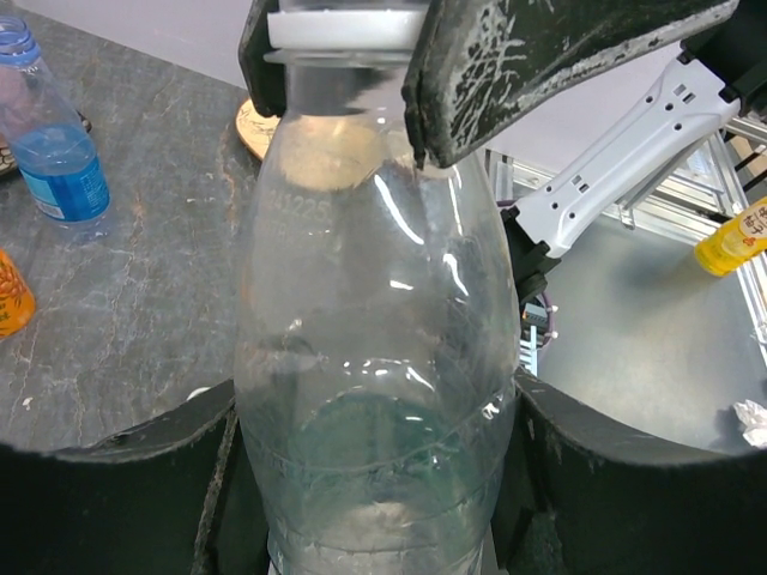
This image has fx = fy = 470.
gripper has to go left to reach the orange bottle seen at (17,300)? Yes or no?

yes

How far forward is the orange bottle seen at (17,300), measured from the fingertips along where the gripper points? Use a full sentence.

Ignoring sideways offset, the orange bottle seen at (17,300) is ahead of the fingertips along the gripper's pointing direction by 6.7 inches.

